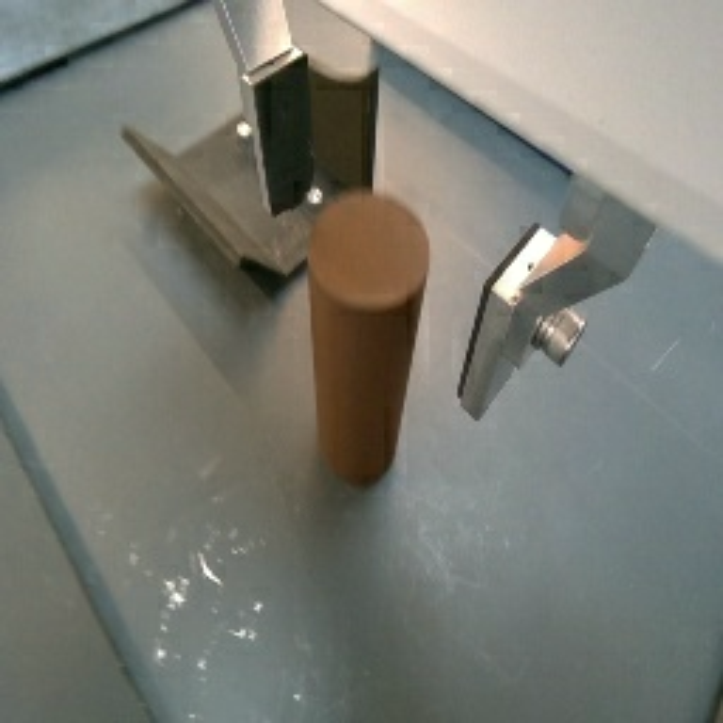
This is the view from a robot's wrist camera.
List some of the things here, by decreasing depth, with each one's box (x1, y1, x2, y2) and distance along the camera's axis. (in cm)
1. dark metal bracket: [121, 71, 378, 277], 30.0 cm
2. brown wooden cylinder: [308, 192, 429, 483], 13.9 cm

